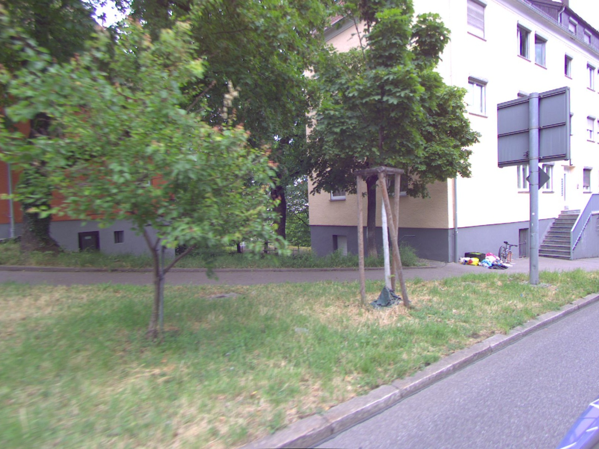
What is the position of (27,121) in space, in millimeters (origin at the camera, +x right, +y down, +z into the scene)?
(-2287, -834, 3145)

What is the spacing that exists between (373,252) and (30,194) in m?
13.3

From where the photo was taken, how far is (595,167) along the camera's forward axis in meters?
20.5

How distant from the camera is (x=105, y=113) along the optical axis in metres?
3.29

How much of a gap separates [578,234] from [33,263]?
1941cm

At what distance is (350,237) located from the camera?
16.6 m

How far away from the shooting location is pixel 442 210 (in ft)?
41.5

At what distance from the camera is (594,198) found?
16644 mm

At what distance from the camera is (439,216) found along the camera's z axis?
41.9 ft

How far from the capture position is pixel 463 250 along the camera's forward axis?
13.0 meters

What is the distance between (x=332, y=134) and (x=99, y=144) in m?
3.04

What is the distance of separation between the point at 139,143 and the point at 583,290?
28.8 feet

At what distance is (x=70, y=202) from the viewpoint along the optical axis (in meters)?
3.22

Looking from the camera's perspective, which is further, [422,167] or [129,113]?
[422,167]

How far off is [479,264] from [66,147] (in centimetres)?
1204

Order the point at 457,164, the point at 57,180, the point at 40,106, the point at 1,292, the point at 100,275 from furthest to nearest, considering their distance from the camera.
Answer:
the point at 457,164
the point at 100,275
the point at 1,292
the point at 57,180
the point at 40,106

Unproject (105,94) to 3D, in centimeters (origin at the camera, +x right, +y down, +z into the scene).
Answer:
(-147, -94, 282)

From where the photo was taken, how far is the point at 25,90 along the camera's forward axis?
296 cm

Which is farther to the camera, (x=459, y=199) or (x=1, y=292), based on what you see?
(x=459, y=199)

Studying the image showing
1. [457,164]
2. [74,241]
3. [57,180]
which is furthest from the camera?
[74,241]

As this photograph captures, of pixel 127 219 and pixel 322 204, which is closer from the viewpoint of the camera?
pixel 127 219

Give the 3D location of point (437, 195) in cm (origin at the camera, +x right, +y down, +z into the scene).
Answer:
(479, -96, 1276)

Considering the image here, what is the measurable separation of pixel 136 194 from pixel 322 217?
15.0 meters
